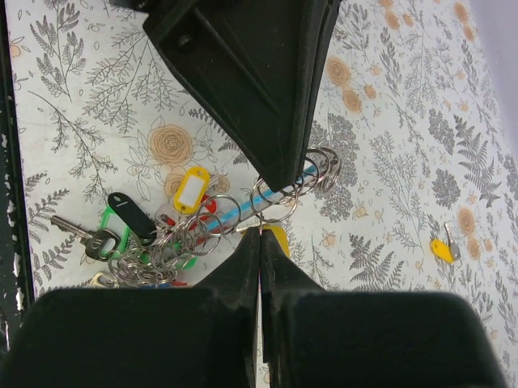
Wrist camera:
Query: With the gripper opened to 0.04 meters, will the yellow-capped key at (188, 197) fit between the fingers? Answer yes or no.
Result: Yes.
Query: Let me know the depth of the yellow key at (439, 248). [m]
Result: 0.413 meters.
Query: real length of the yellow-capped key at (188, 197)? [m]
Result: 0.045 meters.
